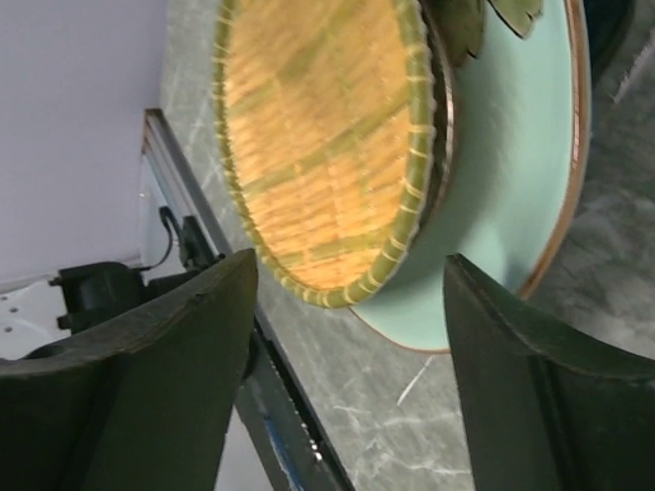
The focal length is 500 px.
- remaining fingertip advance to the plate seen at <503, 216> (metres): 0.016
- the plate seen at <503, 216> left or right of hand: right
